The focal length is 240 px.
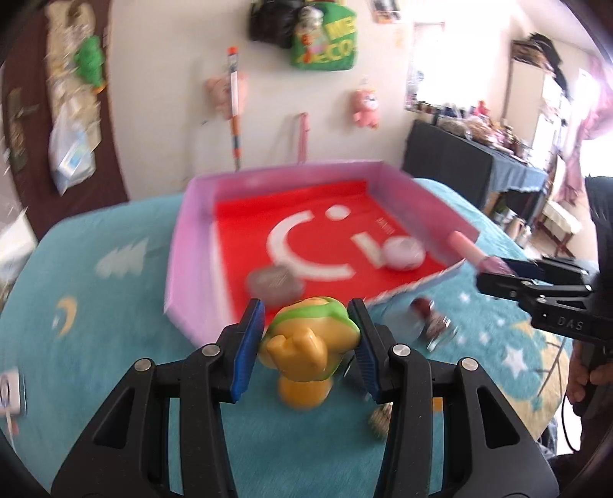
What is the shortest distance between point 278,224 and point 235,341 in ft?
0.821

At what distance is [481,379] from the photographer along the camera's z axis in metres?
0.052

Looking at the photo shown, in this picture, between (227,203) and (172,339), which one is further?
(227,203)

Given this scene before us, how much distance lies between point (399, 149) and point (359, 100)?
49.6cm

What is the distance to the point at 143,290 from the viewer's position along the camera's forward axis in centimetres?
21.9

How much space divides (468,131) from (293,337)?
1.560m

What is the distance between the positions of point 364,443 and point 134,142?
55.93 inches

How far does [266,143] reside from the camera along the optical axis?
117.4cm

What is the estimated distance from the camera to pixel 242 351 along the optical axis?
7.7cm

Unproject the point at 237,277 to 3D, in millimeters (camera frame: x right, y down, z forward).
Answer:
(-71, 35, 244)

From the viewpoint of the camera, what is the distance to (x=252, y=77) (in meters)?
0.926

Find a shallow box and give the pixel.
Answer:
[192, 230]

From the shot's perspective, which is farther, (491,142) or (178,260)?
(491,142)

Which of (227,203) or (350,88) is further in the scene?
(350,88)

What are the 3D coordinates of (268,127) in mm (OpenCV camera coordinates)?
(-187, -611, 1121)

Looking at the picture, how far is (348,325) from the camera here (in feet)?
0.301

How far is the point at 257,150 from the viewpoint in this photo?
118.4 centimetres

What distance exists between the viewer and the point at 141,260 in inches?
9.99
